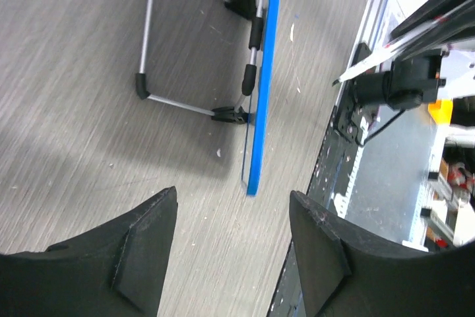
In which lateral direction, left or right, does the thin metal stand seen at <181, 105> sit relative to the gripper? Left for the thin metal stand seen at <181, 105>.
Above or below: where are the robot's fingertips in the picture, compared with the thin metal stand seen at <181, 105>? The robot's fingertips appear below the thin metal stand seen at <181, 105> in the picture.
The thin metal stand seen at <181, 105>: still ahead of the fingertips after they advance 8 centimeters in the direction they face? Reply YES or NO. YES
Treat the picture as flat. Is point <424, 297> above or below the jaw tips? Point <424, 297> appears below the jaw tips in the picture.
